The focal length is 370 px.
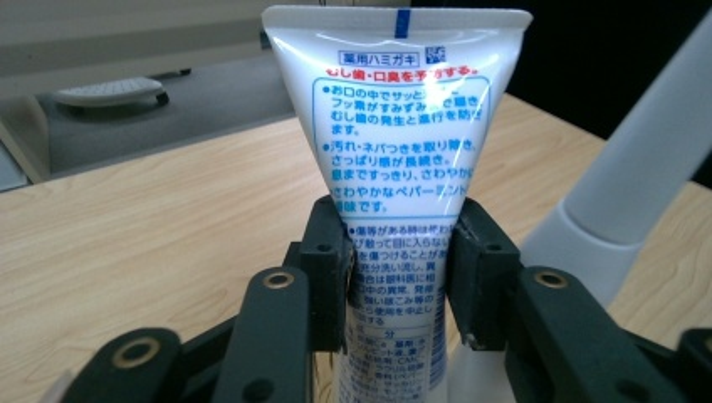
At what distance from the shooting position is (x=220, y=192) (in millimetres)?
307

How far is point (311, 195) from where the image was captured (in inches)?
12.11

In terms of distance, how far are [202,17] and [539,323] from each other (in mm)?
1269

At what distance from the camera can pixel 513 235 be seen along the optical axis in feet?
0.920

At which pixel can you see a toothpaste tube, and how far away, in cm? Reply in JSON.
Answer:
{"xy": [395, 126], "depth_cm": 8.5}

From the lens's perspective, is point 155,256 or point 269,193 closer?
point 155,256

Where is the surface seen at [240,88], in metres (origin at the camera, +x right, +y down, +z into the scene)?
(-0.537, -0.529, 1.691)

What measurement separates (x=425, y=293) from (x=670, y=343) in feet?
0.734

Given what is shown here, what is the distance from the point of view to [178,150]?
350 millimetres

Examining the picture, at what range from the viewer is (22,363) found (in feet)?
0.635

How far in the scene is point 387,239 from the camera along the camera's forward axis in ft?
0.283

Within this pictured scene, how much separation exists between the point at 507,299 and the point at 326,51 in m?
0.069

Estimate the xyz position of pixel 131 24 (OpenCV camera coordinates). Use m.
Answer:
(-0.622, -0.491, 1.000)

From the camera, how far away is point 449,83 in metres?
0.086

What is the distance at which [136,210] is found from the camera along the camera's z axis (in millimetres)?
285

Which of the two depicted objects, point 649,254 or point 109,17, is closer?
point 649,254

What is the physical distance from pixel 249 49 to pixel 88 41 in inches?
17.44

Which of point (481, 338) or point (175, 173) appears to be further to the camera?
point (175, 173)
